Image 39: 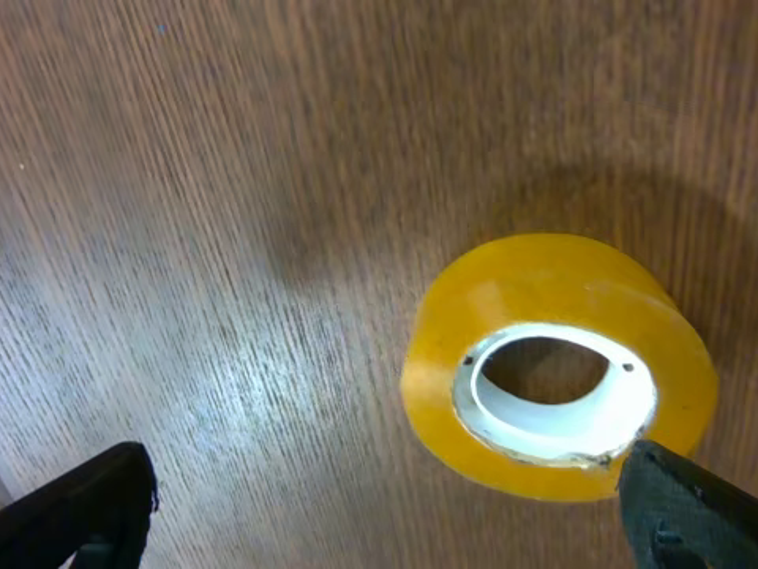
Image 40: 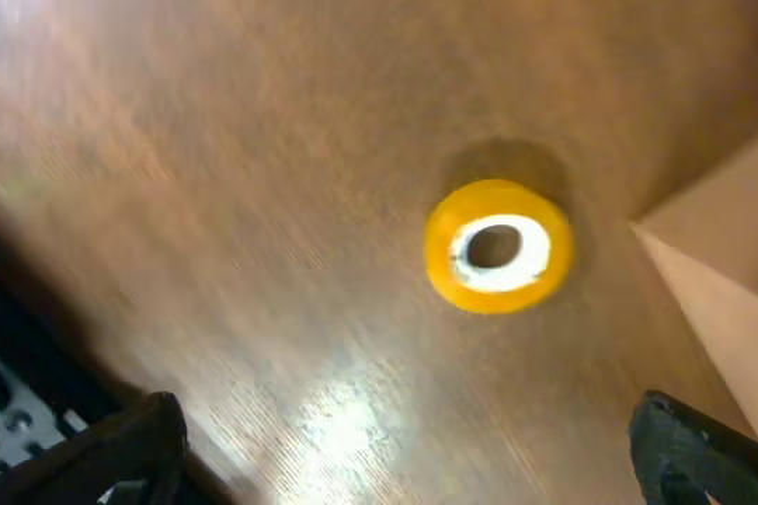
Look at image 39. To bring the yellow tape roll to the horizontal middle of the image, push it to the left.
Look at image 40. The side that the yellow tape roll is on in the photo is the right.
